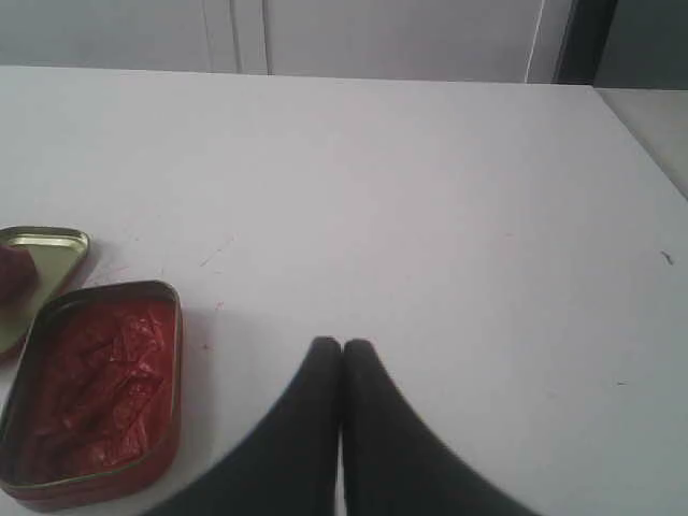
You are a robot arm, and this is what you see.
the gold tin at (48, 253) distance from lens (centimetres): 40.6
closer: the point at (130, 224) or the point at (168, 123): point at (130, 224)
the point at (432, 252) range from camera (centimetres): 39.7
